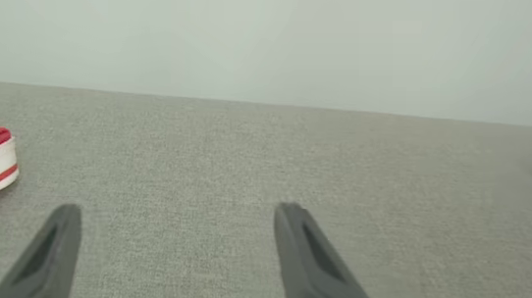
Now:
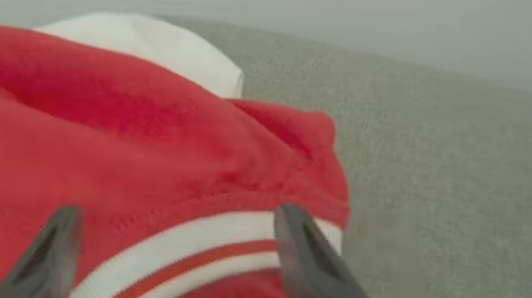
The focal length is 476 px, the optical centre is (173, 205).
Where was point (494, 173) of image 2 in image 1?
[79, 104]
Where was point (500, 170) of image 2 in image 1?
[84, 102]
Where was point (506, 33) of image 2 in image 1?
[138, 61]
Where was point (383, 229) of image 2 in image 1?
[6, 126]
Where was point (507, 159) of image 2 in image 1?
[92, 99]
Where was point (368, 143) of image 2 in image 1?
[14, 101]
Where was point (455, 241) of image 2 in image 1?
[44, 125]
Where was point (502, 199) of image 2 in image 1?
[78, 111]
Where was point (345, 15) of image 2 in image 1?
[43, 64]
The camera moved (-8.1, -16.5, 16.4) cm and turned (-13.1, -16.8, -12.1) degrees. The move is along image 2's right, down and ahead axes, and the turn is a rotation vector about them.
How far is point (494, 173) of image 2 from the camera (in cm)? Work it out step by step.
Match in image 1: (79, 104)
Lens distortion: small
Corrected for the turn = (79, 104) rotated by (13.1, 16.8, 12.1) degrees = (255, -20)
Parallax in x = 255 - 494 = -239 px
Pixels from centre = 255 - 173 = 82 px
Depth = (focal length * move right - pixels from centre * move ahead) / parallax = (476 * (-8.1) - 82 * 16.4) / (-239) = (-3855.6 - 1344.8) / (-239) = -5200.4 / (-239) = 21.8 cm
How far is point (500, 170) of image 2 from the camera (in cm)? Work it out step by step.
Match in image 1: (84, 102)
Lens distortion: small
Corrected for the turn = (84, 102) rotated by (13.1, 16.8, 12.1) degrees = (261, -22)
Parallax in x = 261 - 500 = -239 px
Pixels from centre = 261 - 173 = 88 px
Depth = (focal length * move right - pixels from centre * move ahead) / parallax = (476 * (-8.1) - 88 * 16.4) / (-239) = (-3855.6 - 1443.2) / (-239) = -5298.8 / (-239) = 22.2 cm
